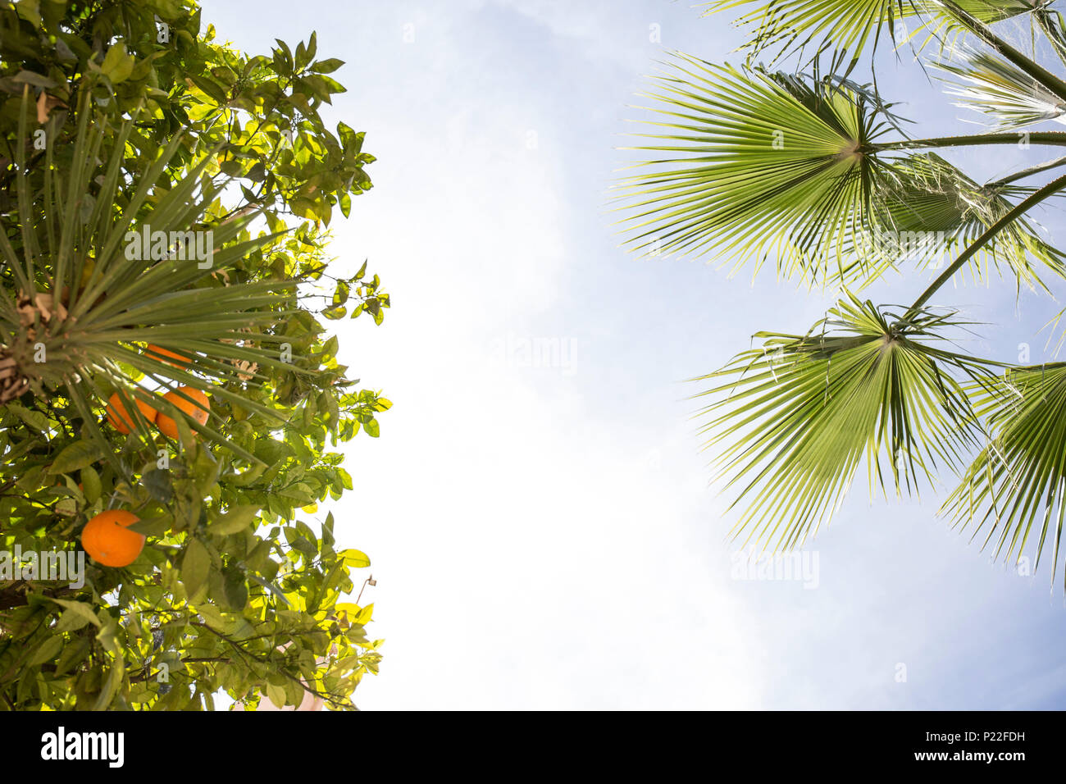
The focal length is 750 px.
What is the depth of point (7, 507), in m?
1.168
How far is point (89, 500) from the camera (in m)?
0.962
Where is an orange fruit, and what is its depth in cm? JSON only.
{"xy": [112, 539], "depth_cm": 89.8}
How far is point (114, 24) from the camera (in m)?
1.172
